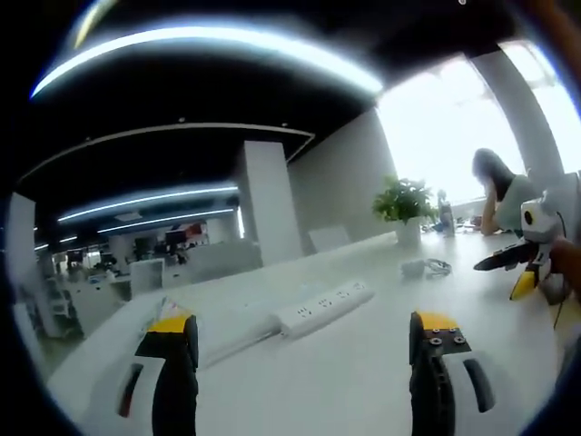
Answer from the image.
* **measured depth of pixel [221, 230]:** 473 centimeters
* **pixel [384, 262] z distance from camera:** 63 centimeters
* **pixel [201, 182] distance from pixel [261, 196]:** 203 centimeters
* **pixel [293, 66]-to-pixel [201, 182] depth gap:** 243 centimeters
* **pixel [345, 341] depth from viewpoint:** 23 centimeters
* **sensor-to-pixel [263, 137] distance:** 300 centimeters
